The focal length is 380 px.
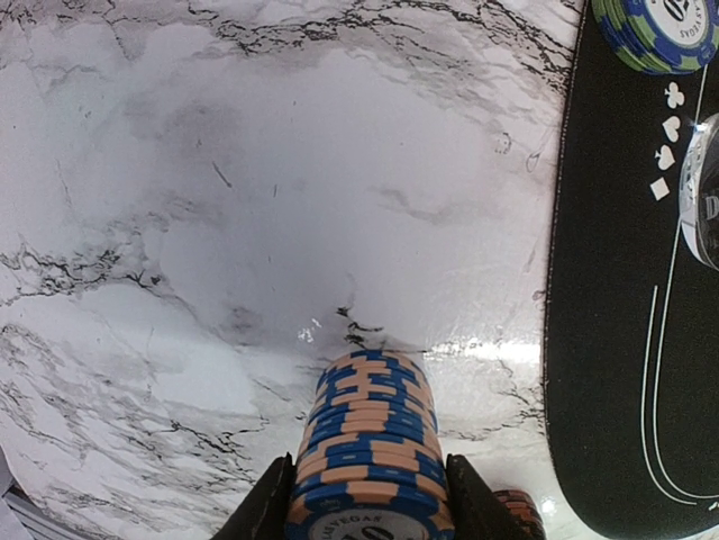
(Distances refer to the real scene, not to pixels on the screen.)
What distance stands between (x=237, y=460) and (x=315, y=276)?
0.307ft

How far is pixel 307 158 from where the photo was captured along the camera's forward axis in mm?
102

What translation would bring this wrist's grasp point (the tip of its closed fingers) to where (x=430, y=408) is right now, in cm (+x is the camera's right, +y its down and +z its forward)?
(1.8, -1.4, 1.4)

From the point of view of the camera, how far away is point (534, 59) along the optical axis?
0.09 metres

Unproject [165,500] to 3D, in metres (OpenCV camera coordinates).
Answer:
(-0.108, 0.119, 0.160)

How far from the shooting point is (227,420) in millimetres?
136

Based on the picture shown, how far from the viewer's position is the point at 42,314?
0.12 meters

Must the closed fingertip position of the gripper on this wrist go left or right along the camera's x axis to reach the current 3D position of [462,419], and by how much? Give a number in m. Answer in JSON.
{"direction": "right", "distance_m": 0.035}

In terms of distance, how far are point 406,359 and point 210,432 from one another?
3.45 inches

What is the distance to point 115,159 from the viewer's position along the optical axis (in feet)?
0.34

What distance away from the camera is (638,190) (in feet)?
0.32

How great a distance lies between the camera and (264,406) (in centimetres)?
13.2

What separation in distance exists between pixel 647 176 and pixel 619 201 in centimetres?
1.5

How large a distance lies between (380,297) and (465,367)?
0.04 m

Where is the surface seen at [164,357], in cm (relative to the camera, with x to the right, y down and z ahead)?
(-7.6, 3.0, 12.7)

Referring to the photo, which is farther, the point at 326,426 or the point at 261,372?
the point at 261,372

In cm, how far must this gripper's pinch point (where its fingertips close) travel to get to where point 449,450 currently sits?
5.7

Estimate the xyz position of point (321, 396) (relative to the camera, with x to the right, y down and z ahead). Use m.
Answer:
(-0.013, 0.035, 0.107)

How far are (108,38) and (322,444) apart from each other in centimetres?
14.0

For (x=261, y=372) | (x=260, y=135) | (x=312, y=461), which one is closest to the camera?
(x=312, y=461)

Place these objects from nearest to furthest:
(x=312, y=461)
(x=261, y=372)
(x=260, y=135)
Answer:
1. (x=312, y=461)
2. (x=260, y=135)
3. (x=261, y=372)

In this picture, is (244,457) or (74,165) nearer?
(74,165)

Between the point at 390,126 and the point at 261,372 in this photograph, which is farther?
the point at 261,372

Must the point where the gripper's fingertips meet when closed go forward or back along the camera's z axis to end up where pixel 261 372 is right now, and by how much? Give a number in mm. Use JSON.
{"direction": "forward", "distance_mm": 34}

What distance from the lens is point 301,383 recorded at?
0.419ft

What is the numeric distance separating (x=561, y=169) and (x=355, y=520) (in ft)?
0.35

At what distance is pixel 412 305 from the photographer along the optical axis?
116mm
